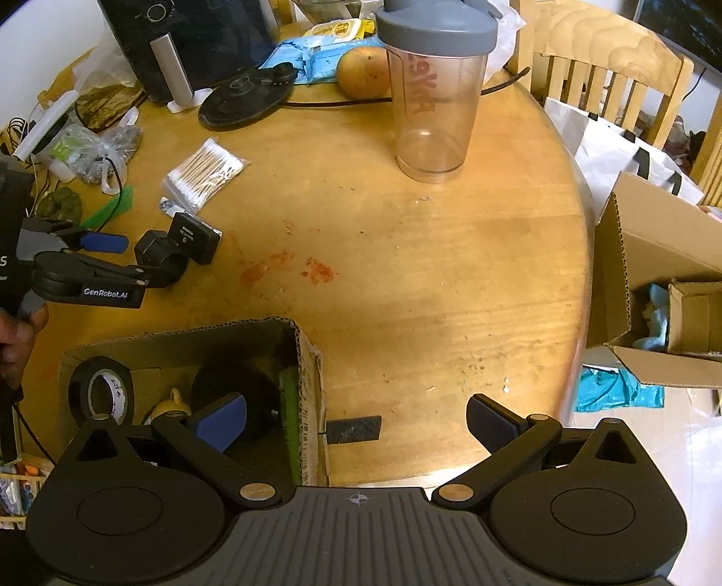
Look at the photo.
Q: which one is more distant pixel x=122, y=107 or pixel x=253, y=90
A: Pixel x=122, y=107
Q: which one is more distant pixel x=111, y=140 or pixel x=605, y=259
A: Pixel x=111, y=140
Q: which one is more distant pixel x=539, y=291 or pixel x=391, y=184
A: Pixel x=391, y=184
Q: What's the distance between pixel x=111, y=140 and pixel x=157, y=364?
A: 0.425 meters
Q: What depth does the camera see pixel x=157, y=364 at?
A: 0.264 meters
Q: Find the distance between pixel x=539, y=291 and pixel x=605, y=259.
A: 0.157 meters
